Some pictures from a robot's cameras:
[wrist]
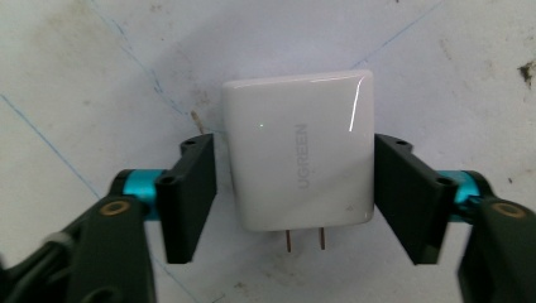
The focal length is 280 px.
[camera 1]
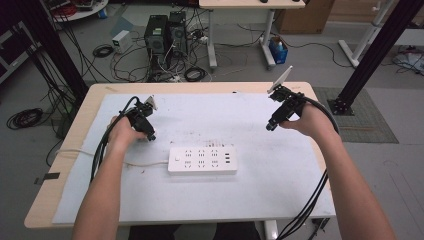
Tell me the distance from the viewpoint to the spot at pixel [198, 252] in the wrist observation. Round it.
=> 5 inches.
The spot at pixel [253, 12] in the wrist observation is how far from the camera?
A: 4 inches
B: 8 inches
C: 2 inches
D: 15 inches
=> A: 4 inches
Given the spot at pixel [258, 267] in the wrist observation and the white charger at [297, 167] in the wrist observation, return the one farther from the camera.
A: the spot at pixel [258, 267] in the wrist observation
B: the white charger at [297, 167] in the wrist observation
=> A: the spot at pixel [258, 267] in the wrist observation
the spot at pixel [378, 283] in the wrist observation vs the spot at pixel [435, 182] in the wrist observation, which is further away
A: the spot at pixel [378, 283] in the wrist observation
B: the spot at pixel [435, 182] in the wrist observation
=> A: the spot at pixel [378, 283] in the wrist observation
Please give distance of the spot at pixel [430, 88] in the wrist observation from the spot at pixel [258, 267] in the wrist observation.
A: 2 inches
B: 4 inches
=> B: 4 inches
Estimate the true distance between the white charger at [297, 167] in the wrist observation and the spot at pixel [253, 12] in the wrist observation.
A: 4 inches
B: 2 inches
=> B: 2 inches
